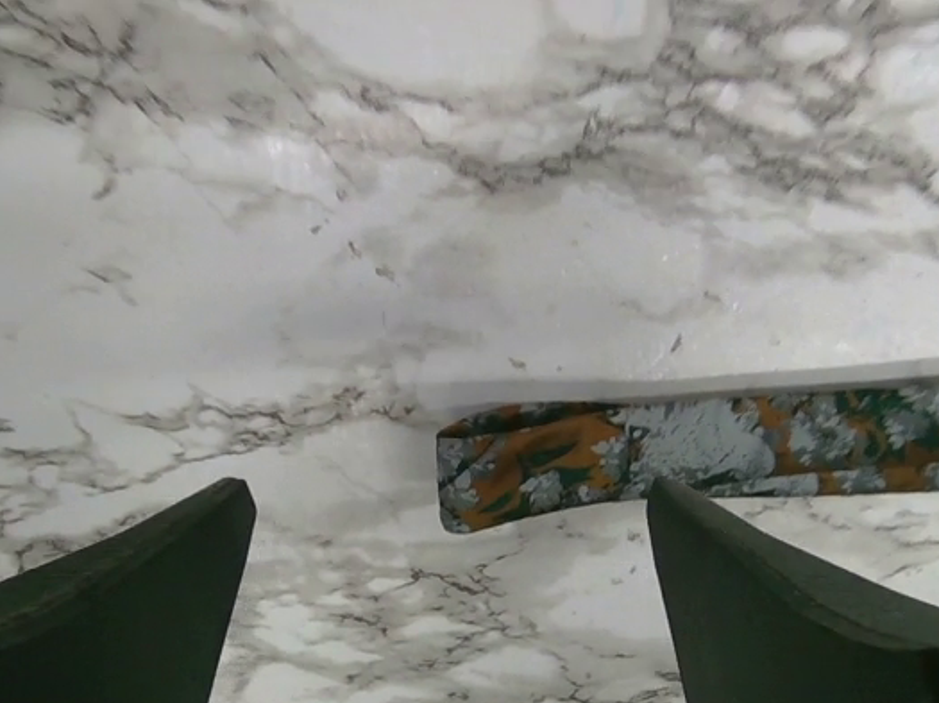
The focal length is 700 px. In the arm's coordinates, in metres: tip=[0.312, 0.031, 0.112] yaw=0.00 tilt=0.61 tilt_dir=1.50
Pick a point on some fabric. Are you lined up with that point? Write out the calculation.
Fabric: at (514, 464)
Where the gripper would land if lowered vertically: (447, 384)
Offset right in the picture ≈ 0.021 m
Offset up in the picture ≈ -0.019 m
Picture right, in the arm's axes = (cos(yaw), sin(yaw)) = (cos(0.00), sin(0.00)) = (1.000, 0.000)
Picture up, in the arm's axes = (-sin(yaw), cos(yaw)) = (0.000, 1.000)
Move = offset right × picture right + offset up × picture up = 0.021 × (1.000, 0.000) + (-0.019) × (0.000, 1.000) = (0.021, -0.019) m
Target = tip + move = (0.312, 0.031) + (0.021, -0.019) = (0.333, 0.012) m
Distance to move = √(0.021² + (-0.019)²) = 0.028 m
Lined up (within 0.02 m)? 0.028 ≥ 0.02, so no
